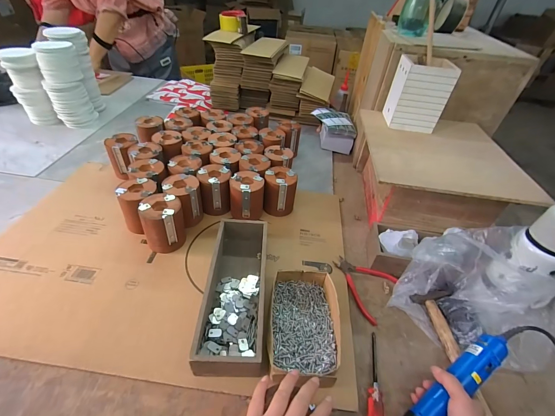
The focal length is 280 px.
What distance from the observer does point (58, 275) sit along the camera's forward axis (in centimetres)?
51.7

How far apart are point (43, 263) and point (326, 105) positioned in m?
0.92

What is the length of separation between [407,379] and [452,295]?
7.50 inches

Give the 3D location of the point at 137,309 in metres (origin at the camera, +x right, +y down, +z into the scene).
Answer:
(-0.248, 0.180, 0.489)

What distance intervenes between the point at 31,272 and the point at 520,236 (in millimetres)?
856

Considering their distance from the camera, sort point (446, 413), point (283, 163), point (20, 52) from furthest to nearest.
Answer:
1. point (20, 52)
2. point (283, 163)
3. point (446, 413)

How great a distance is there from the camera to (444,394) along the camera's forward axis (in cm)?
38.9

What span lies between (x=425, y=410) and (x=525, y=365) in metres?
0.20

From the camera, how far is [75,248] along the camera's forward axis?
56.7 cm

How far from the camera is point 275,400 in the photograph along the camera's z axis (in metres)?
0.32

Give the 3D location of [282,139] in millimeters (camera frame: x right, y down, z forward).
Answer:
(15, -201, 802)

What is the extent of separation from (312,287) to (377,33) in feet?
2.60

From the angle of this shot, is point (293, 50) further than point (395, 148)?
Yes

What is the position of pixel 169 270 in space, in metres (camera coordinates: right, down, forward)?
(-0.216, 0.126, 0.551)

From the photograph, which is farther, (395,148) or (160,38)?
(160,38)

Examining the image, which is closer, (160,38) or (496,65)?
(496,65)

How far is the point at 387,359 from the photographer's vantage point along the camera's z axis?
464 millimetres

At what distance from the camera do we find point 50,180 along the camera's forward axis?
720 millimetres

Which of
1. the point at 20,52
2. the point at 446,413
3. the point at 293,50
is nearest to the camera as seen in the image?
the point at 446,413

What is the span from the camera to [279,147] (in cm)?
75.9

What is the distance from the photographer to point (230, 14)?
1000 mm

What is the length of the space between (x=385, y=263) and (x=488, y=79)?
54.3 cm

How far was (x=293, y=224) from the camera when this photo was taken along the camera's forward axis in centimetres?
68.0
